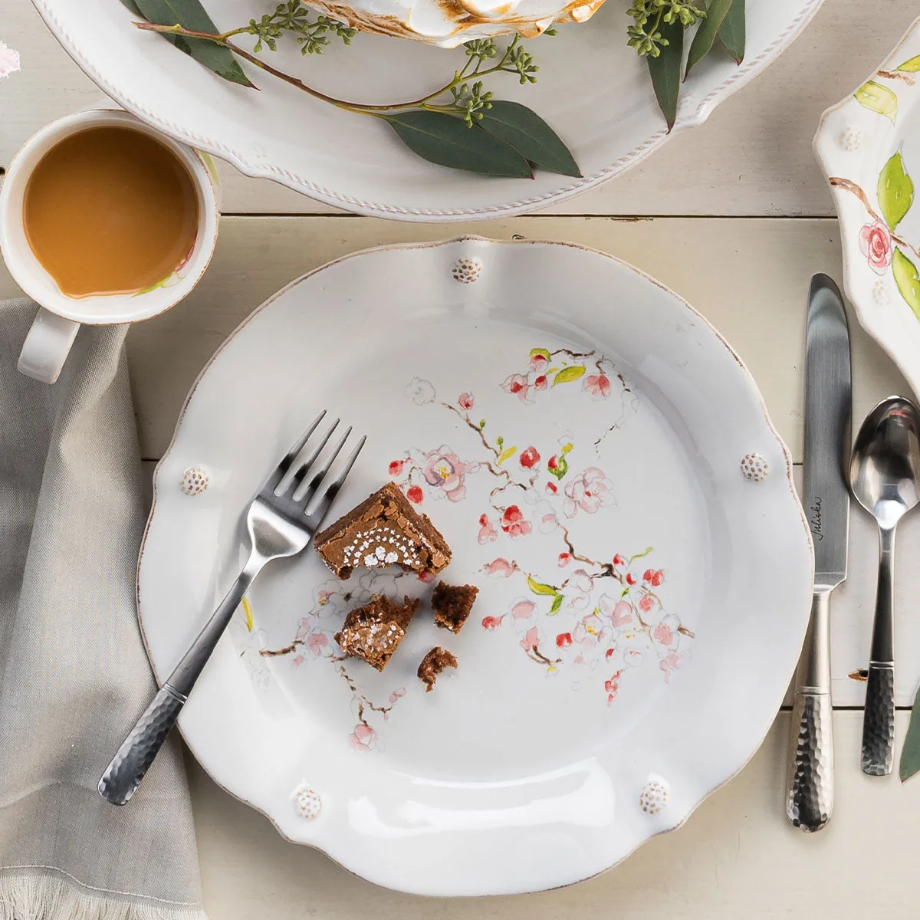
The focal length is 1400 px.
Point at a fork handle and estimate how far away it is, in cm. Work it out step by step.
Position in the image: (170, 698)
Edge pixels: (107, 800), (258, 556)
Apparent size = √((258 − 107)² + (800 − 556)²) = 287 px
True size ≈ 12.1 cm
Distance from the camera = focal length × true size / apparent size = 1400 × 12.1 / 287 = 59.0 cm
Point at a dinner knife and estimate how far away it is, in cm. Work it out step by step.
Position in the image: (827, 551)
Edge pixels: (809, 827), (832, 284)
Apparent size = √((832 − 809)² + (827 − 284)²) = 543 px
True size ≈ 23.8 cm
Distance from the camera = focal length × true size / apparent size = 1400 × 23.8 / 543 = 61.4 cm
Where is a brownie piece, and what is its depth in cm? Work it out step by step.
Position in the image: (382, 537)
Edge pixels: (314, 537), (441, 537)
Apparent size = 441 − 314 = 127 px
True size ≈ 5.3 cm
Distance from the camera = focal length × true size / apparent size = 1400 × 5.3 / 127 = 58.4 cm
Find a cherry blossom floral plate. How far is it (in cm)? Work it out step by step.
Position in the image: (529, 518)
Edge pixels: (432, 891), (543, 242)
Apparent size = √((543 − 432)² + (891 − 242)²) = 658 px
True size ≈ 28.5 cm
Distance from the camera = focal length × true size / apparent size = 1400 × 28.5 / 658 = 60.6 cm
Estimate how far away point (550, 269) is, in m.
0.59
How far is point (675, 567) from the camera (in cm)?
61.2
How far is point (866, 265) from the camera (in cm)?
60.4
